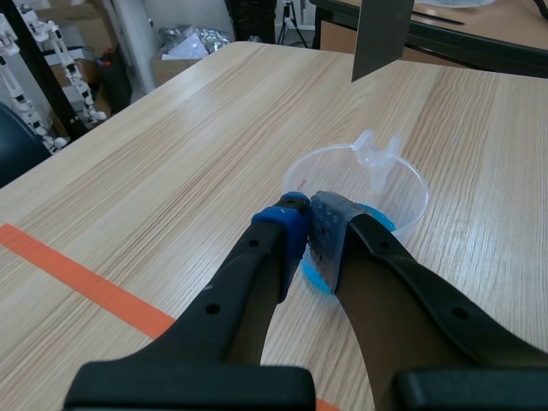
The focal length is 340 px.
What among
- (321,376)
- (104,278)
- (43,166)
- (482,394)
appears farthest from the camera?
(43,166)

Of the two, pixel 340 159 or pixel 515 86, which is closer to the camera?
pixel 340 159

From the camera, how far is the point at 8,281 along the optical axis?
292mm

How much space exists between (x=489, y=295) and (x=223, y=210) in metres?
0.239

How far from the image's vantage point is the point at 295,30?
2.282 meters

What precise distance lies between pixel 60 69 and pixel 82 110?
21.1 centimetres

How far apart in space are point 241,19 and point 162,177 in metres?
2.079

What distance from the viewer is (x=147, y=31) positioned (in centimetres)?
207.3

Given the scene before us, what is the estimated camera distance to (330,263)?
108 millimetres

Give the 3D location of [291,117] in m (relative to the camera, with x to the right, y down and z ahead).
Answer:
(0.020, -0.126, 0.452)

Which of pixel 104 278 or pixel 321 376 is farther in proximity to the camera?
pixel 104 278

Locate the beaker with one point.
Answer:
[364, 183]

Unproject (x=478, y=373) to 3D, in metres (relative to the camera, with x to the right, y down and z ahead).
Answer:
(0.026, 0.021, 0.043)

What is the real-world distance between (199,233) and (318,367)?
0.525 ft

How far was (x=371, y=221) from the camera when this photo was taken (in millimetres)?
97

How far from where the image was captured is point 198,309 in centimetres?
6.5

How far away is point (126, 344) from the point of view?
245 mm

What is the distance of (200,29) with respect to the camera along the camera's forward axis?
2.108 m
